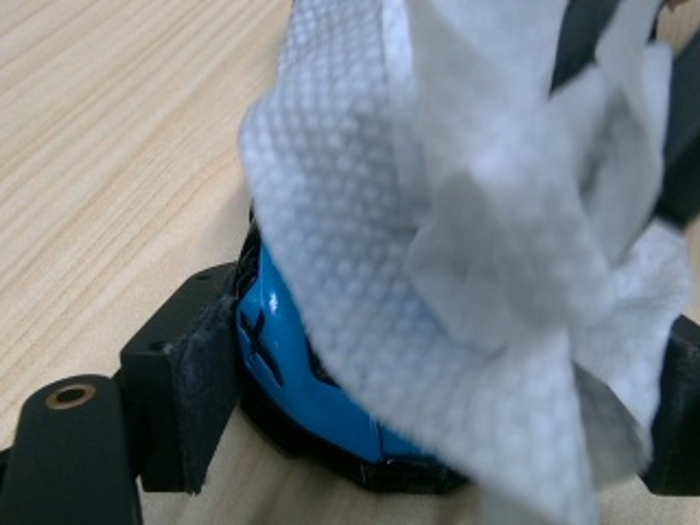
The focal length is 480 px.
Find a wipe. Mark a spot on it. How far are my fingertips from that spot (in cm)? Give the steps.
Where the fingertips would meet: at (401, 294), depth ≈ 11.4 cm
Wipe: at (456, 184), depth ≈ 5.1 cm
Ahead = object depth - fingertip depth = 5.1 - 11.4 = -6.3 cm
Right of the fingertips ≈ 0.1 cm
Down from the fingertips ≈ -1.6 cm
Distance = sqrt(ahead^2 + right^2 + down^2) = sqrt((-6.3)^2 + 0.1^2 + (-1.6)^2) = 6.5 cm
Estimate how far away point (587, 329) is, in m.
0.063
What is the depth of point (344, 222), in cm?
7.7
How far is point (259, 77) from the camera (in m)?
0.154
